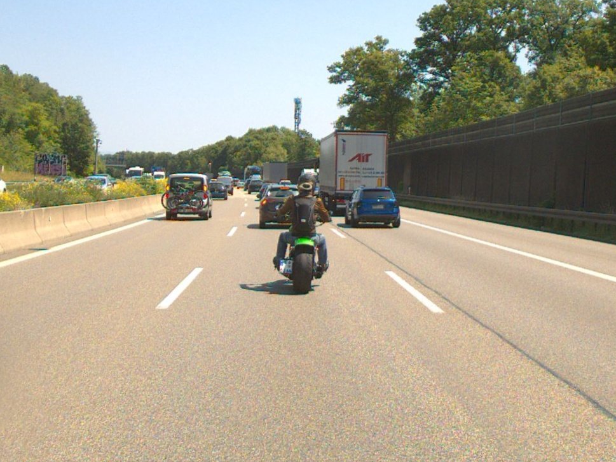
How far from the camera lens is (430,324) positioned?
37.7 ft

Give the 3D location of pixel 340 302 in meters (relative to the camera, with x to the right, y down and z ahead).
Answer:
(0.43, 0.89, 13.53)

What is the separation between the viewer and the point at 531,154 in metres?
47.0

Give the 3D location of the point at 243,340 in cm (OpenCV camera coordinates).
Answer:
(-63, 102, 1012)

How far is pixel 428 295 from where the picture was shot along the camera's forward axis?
14.5m

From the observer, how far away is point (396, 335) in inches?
418

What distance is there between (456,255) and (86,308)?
12.2m

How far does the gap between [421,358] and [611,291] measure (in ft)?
22.9

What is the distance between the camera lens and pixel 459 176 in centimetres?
6378

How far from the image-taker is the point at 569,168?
134 ft

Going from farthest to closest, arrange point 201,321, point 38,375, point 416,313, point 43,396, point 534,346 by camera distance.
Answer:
point 416,313, point 201,321, point 534,346, point 38,375, point 43,396

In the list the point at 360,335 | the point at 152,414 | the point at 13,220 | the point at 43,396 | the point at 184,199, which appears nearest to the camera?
the point at 152,414

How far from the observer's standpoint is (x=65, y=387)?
7702 mm

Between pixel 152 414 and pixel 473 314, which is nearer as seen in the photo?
pixel 152 414

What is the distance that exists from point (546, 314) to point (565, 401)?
505cm

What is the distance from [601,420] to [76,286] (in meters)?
9.90

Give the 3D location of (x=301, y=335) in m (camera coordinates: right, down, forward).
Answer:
(-0.06, 1.01, 10.52)

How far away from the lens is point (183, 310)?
1241 cm

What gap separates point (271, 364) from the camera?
8.79m

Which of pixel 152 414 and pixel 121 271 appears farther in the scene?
pixel 121 271

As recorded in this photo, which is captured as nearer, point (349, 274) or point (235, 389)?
point (235, 389)

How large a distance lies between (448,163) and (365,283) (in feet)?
170

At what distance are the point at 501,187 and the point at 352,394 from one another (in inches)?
1825
